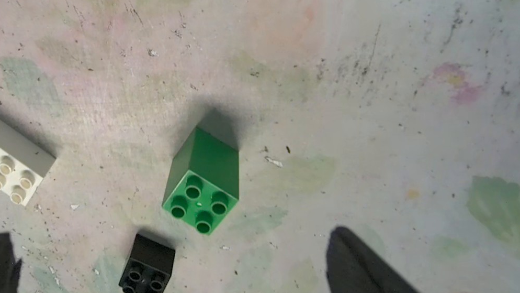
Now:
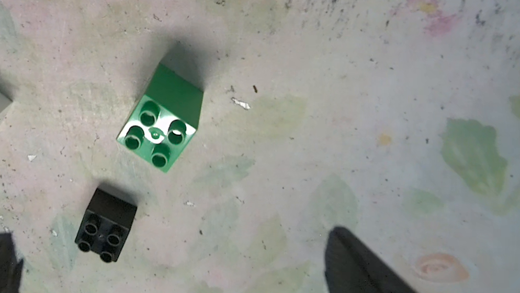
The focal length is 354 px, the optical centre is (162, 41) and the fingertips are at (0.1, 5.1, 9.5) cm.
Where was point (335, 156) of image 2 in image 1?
[364, 208]
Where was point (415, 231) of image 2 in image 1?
[442, 273]
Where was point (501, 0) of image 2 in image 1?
out of view
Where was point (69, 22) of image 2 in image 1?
[110, 90]
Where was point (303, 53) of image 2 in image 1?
[334, 119]
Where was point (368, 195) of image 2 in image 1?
[396, 242]
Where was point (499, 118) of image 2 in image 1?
out of view
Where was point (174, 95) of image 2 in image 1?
[214, 163]
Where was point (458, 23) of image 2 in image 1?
[483, 93]
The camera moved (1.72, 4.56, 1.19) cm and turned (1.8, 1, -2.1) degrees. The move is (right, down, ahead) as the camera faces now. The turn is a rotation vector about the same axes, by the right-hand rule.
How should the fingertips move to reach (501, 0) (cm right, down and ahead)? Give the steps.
Same point in image 1: out of view, so can't triangulate
Depth ≈ 16.7 cm
Right of the camera = (x − centre x) × depth ÷ focal length = (501 − 162) × 16.7 ÷ 354 = 16.0 cm
Down from the camera = (y − centre y) × depth ÷ focal length = (0 − 41) × 16.7 ÷ 354 = -1.9 cm
From the fingertips = (right, down, depth) − fingertips = (16.0, -1.9, 16.7) − (0.1, 5.1, 9.5) = (15.9, -7.0, 7.2) cm
Would the fingertips close on that exact spot? no
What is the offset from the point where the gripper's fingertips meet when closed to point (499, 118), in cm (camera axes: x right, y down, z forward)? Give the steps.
Same point in image 1: out of view, so can't triangulate
Depth ≈ 18.4 cm
Right of the camera ≈ 17.5 cm
Down from the camera ≈ 3.7 cm
From the fingertips = (right, down, depth) − fingertips = (17.5, 3.7, 18.4) − (0.1, 5.1, 9.5) = (17.4, -1.4, 8.9) cm
Would the fingertips close on that exact spot? no
